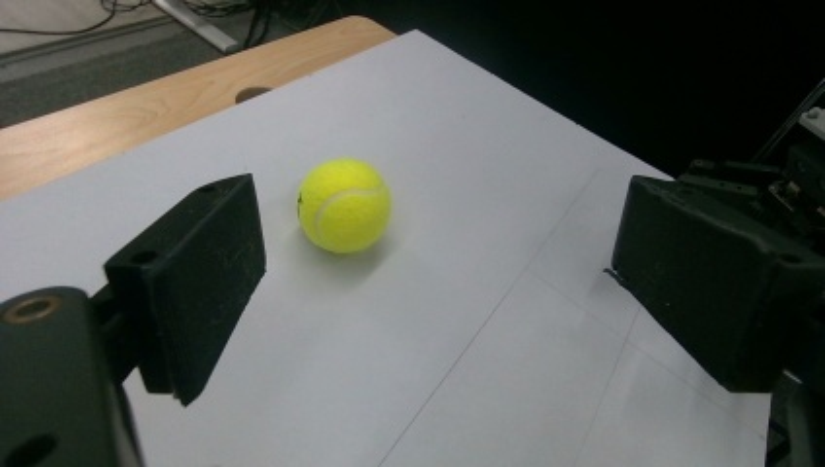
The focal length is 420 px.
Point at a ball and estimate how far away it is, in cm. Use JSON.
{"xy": [345, 205], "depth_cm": 27.2}
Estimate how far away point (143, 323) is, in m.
0.066
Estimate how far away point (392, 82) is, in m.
0.487
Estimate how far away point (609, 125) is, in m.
1.062
